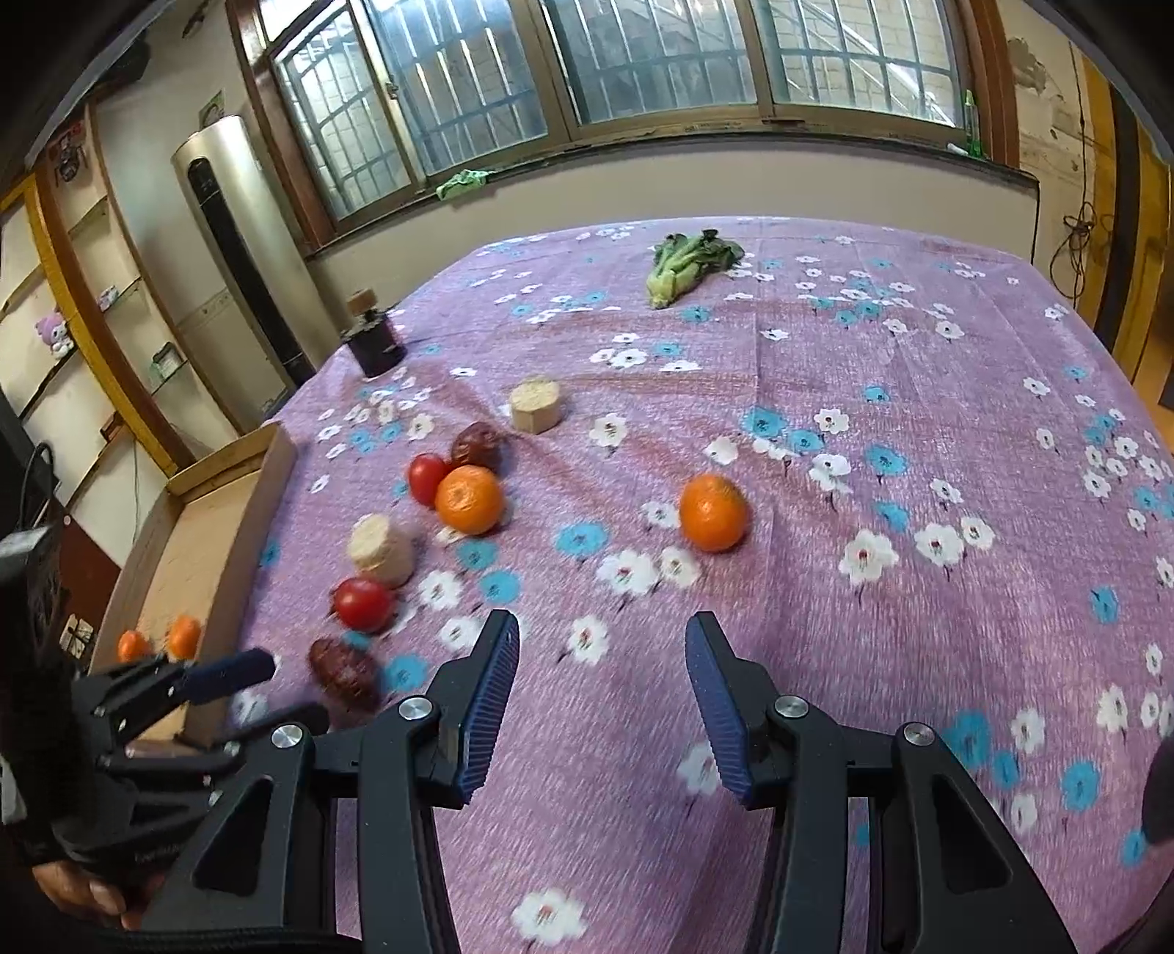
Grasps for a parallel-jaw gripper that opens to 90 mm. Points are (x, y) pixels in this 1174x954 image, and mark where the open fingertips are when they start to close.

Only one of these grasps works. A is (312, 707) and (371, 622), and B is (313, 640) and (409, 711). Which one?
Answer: B

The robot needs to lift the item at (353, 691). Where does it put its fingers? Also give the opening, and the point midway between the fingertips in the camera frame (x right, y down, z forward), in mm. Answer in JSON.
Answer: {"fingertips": [[309, 678], [399, 671]], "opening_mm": 64, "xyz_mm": [-122, 84, 188]}

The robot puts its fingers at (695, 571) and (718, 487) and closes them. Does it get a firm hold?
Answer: Yes

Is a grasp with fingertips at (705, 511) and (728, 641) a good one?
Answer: No

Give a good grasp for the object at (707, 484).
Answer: [[656, 531], [772, 522]]

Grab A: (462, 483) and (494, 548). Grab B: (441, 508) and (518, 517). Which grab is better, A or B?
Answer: B

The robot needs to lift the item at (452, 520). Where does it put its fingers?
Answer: [[434, 542], [520, 484]]

